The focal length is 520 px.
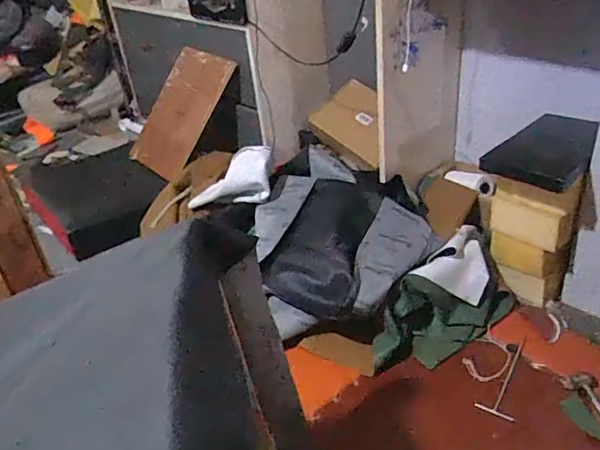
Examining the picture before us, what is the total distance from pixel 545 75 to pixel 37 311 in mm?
1163

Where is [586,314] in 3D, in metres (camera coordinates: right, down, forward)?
(0.583, 0.183, 1.043)

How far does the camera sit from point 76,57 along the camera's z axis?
207.8 cm

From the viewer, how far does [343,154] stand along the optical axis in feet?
4.818

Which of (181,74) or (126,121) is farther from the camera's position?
(126,121)

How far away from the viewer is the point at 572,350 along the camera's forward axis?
3.244ft

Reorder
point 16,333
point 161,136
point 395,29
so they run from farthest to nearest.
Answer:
point 161,136
point 395,29
point 16,333

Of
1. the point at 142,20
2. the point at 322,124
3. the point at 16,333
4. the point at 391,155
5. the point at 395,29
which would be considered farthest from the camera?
the point at 142,20

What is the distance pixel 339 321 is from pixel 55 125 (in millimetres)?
1528

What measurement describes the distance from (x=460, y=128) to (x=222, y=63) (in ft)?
2.297

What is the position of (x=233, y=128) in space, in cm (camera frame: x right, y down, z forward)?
(-20.3, -29.4, 159.9)

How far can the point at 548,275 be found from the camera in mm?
1037

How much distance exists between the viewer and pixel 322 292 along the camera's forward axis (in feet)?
3.445

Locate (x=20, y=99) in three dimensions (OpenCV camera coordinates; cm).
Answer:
(-104.4, -47.1, 198.4)

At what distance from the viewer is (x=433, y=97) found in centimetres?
123.6

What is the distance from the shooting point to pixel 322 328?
1084mm

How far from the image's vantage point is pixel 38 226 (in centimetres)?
154.0

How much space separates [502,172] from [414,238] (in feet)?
0.714

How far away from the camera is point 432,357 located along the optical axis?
3.342ft

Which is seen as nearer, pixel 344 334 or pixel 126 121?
pixel 344 334

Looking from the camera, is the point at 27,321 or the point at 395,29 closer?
the point at 27,321

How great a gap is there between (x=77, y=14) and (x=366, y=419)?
6.186 ft

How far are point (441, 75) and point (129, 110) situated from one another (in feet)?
4.586
